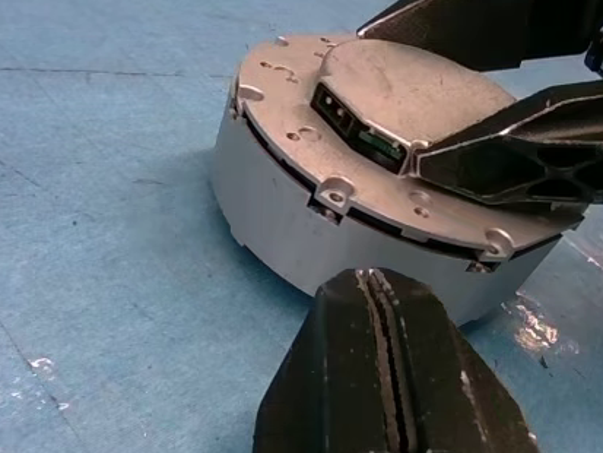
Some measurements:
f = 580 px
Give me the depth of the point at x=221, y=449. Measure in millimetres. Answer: Approx. 103 mm
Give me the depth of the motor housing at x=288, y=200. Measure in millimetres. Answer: Approx. 120 mm
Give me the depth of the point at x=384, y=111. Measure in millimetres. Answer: Approx. 128 mm
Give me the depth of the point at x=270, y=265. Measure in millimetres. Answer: Approx. 131 mm
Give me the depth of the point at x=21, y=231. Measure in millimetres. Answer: Approx. 126 mm
